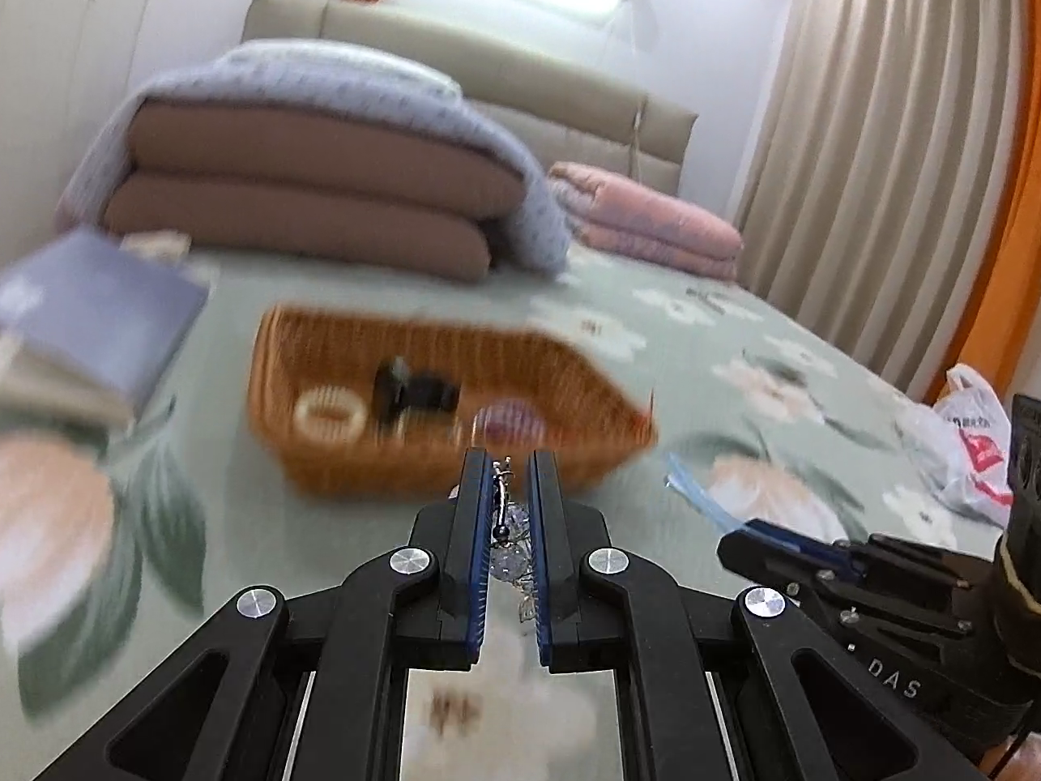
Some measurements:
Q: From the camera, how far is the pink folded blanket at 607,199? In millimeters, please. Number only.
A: 1408
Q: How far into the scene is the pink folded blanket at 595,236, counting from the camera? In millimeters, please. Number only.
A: 1451
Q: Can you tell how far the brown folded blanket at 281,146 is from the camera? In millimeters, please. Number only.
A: 611
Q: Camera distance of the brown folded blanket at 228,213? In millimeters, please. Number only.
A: 606
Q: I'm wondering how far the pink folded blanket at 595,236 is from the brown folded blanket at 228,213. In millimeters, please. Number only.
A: 1068
